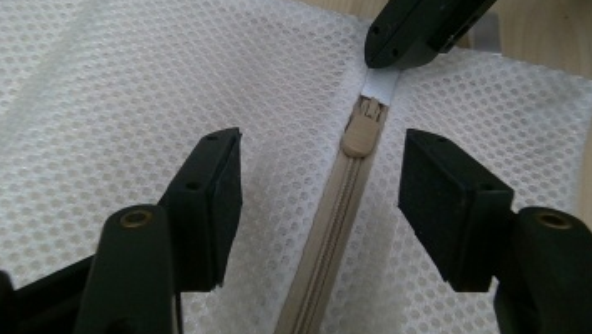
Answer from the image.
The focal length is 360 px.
Prompt: Distance from camera to the beige zipper @ 336,224 minus distance to the spot at 193,246: what is it, in cm? No need to be exact.
Response: approx. 5 cm

Prompt: what depth is the spot at 81,216 at
Report lengths in cm. No need to be exact.
Response: approx. 12 cm

Prompt: What's the camera depth reading for the spot at 495,152, in cm? No need to be exact.
Response: approx. 13 cm

Prompt: Tell me the distance from the viewpoint to the spot at 474,129. Report lengths in cm. No need to be exact.
Response: approx. 14 cm

Prompt: Depth reading at the spot at 340,72, in cm? No need to be exact.
Response: approx. 14 cm

